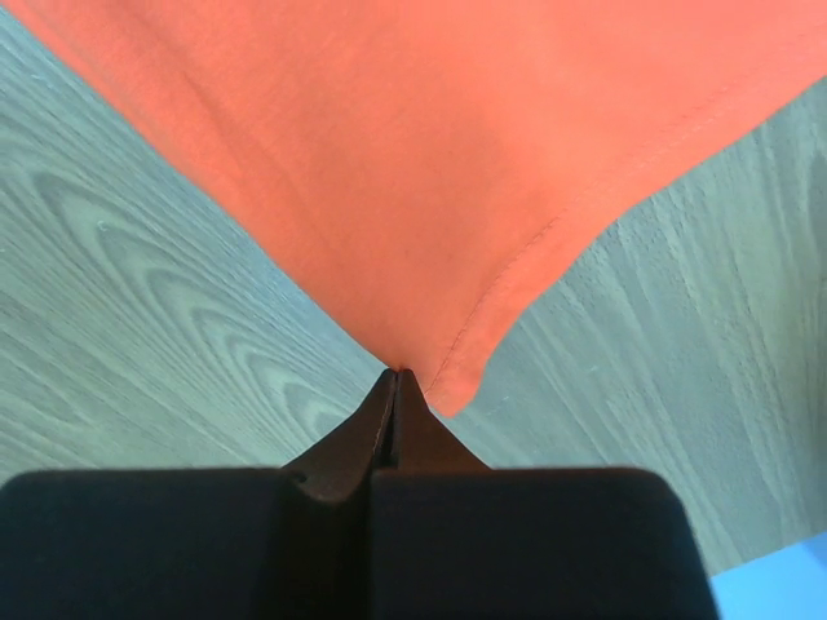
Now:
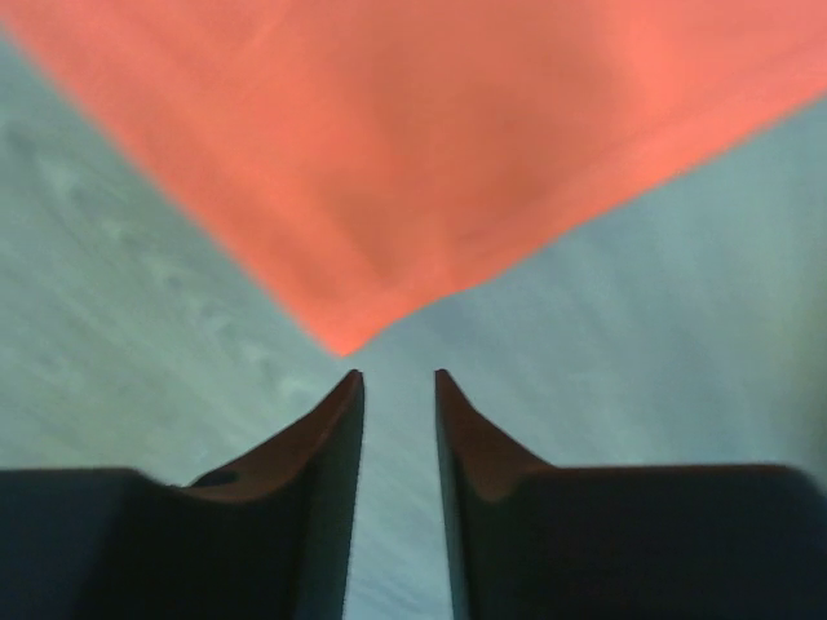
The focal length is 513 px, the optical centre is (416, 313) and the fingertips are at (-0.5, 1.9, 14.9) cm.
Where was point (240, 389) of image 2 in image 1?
[263, 419]
